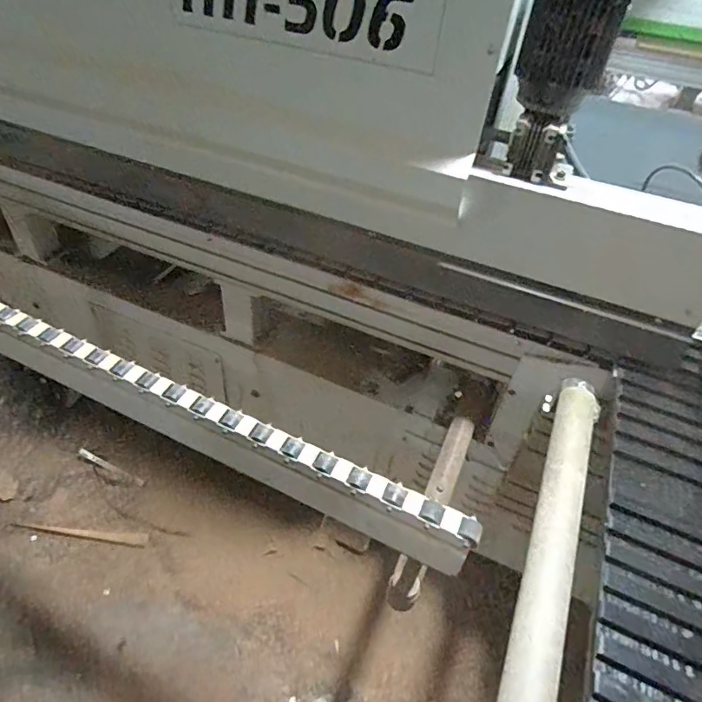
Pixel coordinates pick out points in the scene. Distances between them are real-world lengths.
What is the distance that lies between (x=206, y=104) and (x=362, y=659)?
1337mm

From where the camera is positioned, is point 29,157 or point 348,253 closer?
point 348,253

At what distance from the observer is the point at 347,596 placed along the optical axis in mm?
1436

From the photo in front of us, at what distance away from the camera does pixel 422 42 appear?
683mm

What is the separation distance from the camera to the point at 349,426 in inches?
49.22

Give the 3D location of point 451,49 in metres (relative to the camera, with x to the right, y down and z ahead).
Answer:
(0.135, -0.405, 0.664)

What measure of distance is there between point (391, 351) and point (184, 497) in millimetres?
871

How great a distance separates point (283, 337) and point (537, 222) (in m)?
0.693

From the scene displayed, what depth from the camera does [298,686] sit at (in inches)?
51.07

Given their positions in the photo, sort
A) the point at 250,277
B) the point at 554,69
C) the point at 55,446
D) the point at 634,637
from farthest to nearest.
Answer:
the point at 55,446 → the point at 250,277 → the point at 554,69 → the point at 634,637

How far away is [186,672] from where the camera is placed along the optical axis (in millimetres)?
1321

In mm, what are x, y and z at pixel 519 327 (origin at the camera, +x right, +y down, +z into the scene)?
(298, -43, 905)

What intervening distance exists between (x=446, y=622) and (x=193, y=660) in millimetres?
678

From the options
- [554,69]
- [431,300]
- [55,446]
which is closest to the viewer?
[554,69]

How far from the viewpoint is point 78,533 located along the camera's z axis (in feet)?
5.000

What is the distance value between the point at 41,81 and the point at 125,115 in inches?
6.04

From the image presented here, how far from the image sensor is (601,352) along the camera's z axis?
2.849ft

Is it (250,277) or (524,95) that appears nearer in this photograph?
(524,95)

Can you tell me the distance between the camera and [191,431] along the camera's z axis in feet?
2.516

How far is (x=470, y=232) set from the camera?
82.1 cm

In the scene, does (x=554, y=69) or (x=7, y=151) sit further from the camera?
(x=7, y=151)

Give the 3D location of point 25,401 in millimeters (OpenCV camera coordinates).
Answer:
(-1099, 169, 1688)

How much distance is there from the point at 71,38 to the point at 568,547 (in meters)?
1.049
